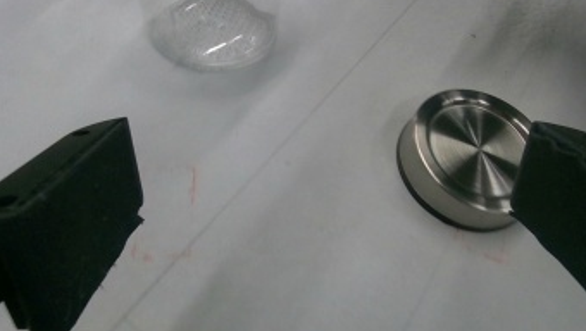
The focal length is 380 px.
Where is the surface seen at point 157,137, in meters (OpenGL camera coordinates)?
(-0.066, 0.014, -0.184)

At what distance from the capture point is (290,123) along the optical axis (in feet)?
0.645

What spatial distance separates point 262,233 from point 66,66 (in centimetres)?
13.9

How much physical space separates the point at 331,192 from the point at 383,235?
0.102ft

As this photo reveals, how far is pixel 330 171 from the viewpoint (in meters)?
0.185

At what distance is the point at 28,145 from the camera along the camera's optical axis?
175mm

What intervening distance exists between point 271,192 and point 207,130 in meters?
0.046

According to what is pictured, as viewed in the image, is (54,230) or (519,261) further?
(519,261)

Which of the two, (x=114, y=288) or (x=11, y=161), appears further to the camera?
(x=11, y=161)

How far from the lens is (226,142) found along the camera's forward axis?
18.7cm

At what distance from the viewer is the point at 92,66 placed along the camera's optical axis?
201mm

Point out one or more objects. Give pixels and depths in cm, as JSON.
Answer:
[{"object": "jar", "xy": [212, 30], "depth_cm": 22.4}, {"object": "lid", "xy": [459, 156], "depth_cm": 17.6}]

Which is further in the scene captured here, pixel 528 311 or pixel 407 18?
pixel 407 18

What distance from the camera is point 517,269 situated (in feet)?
0.555

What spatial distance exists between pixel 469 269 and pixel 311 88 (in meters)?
0.122

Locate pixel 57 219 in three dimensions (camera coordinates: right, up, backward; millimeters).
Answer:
(-39, -9, -63)

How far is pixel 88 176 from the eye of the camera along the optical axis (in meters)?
0.070

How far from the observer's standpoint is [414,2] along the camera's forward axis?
261 mm
